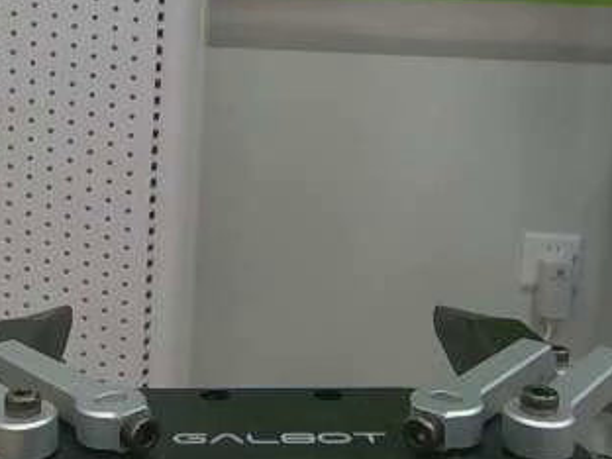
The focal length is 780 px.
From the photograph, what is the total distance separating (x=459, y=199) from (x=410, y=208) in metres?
0.075

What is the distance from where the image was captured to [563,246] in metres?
1.222

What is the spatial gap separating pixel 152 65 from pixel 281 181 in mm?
571

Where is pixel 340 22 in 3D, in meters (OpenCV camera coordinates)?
(0.050, -0.309, 1.139)

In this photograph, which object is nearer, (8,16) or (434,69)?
(8,16)

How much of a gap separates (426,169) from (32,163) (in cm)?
69.8

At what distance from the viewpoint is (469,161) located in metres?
1.194

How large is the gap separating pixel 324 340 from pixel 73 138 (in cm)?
69.4

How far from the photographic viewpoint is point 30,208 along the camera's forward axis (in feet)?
2.093

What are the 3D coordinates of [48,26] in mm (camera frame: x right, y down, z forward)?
(-213, -168, 608)

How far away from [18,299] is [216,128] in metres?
0.547

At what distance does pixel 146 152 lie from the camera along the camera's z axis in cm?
63.7

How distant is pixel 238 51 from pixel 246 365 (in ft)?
1.603

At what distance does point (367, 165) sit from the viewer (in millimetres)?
1187

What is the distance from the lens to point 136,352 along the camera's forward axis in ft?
2.209

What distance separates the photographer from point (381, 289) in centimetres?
122.8

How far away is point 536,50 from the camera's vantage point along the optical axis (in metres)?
1.165

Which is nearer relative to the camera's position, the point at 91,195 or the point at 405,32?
the point at 91,195

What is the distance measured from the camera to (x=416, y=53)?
115.6cm

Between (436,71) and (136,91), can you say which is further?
(436,71)

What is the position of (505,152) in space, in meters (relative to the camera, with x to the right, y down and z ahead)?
(0.295, -0.119, 1.195)
